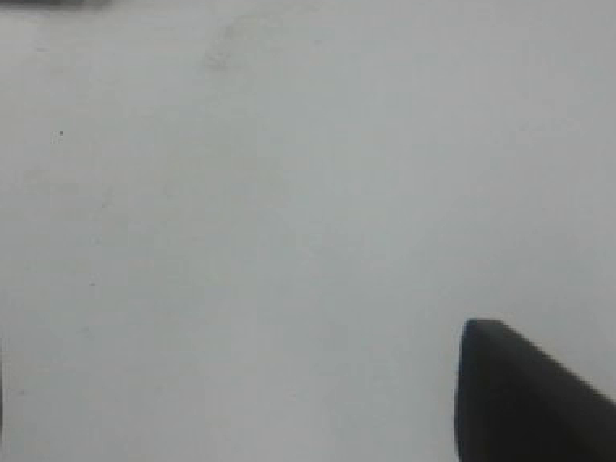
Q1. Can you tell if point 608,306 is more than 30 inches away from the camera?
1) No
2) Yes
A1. 1

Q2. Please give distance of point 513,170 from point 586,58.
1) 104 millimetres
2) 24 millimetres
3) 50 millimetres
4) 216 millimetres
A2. 1

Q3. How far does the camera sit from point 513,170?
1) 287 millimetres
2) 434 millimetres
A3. 2

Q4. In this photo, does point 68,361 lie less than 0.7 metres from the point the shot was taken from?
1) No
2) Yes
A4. 2

